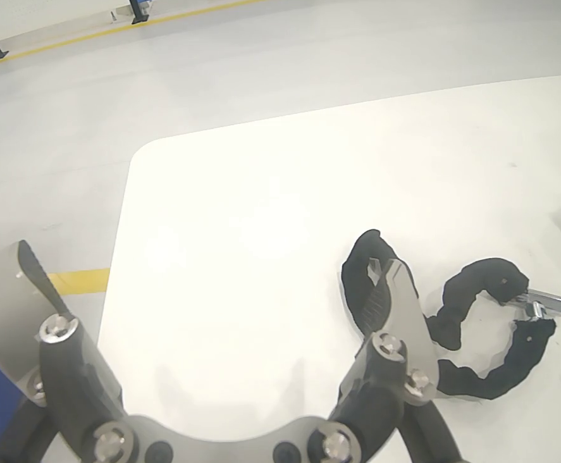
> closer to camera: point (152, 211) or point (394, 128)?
point (152, 211)
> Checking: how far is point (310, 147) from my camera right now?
approx. 46.1 cm
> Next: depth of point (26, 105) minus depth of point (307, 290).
approx. 140.9 cm
